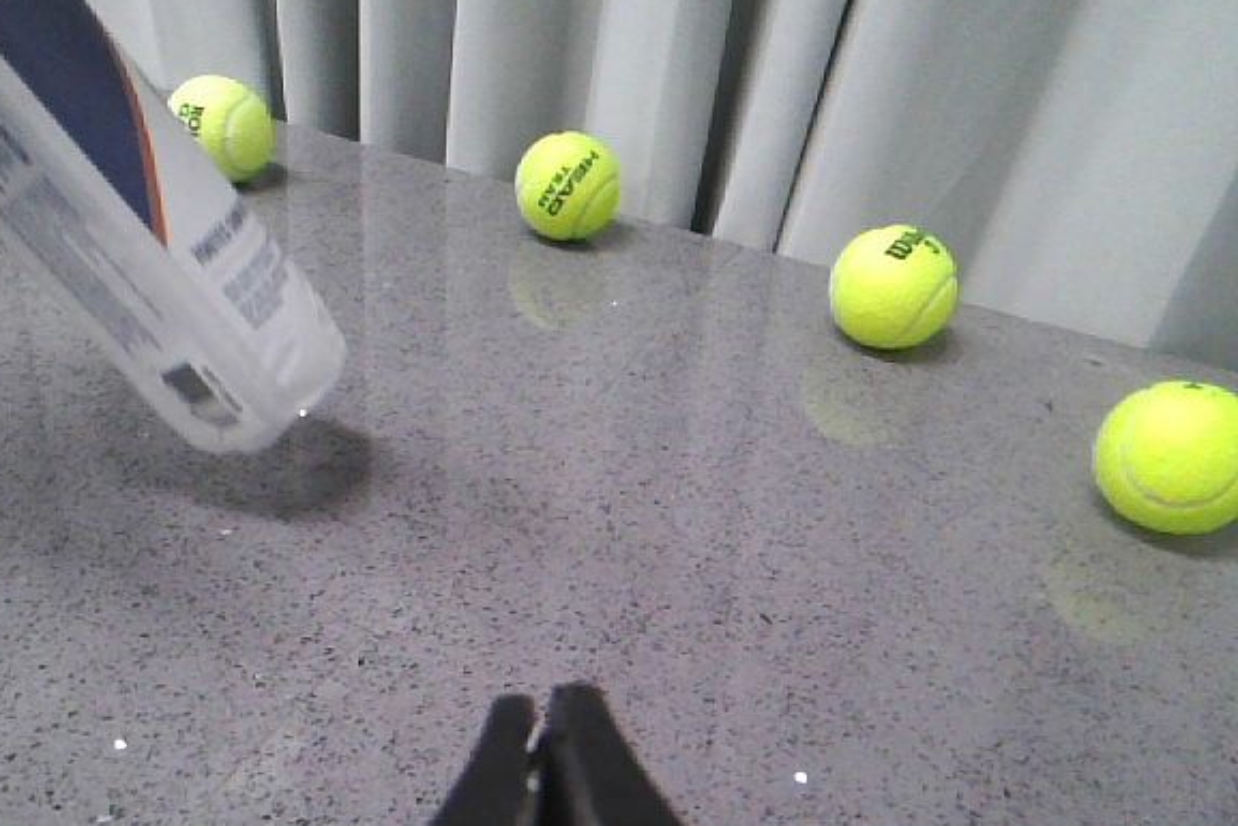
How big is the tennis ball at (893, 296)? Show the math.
Physical span ~ 6.6 cm
Endpoints: (893, 226), (893, 348)
Span in the image = 348 - 226 = 122 px
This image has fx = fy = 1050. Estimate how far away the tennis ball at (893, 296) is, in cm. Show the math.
Depth = focal length * physical span / span in the image = 1050 * 6.6 / 122 = 56.8 cm
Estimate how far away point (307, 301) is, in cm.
38.7
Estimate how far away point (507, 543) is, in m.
0.423
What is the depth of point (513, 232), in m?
0.686
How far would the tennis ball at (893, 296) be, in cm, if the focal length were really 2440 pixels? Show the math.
Depth = focal length * physical span / span in the image = 2440 * 6.6 / 122 = 132.0 cm
